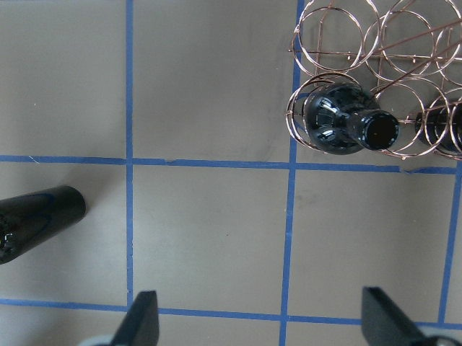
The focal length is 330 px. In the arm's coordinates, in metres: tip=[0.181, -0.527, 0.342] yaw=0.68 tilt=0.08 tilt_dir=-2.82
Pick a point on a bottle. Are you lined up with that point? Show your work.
Bottle: pixel (345, 122)
Going straight down, the gripper lands at: (258, 196)
Error right in the picture ≈ 0.075 m
Error up in the picture ≈ 0.093 m
Picture right, in the arm's axes = (cos(yaw), sin(yaw)) = (cos(0.68), sin(0.68)) = (0.778, 0.629)
Picture up, in the arm's axes = (-sin(yaw), cos(yaw)) = (-0.629, 0.778)
Move = error right * picture right + error up * picture up = 0.075 * (0.778, 0.629) + 0.093 * (-0.629, 0.778) = (0.000, 0.120) m
Target = tip + move = (0.181, -0.527) + (0.000, 0.120) = (0.181, -0.407) m
Distance to move = sqrt(0.000^2 + 0.120^2) = 0.120 m
Lined up (within 0.02 m)? 0.120 >= 0.02, so no
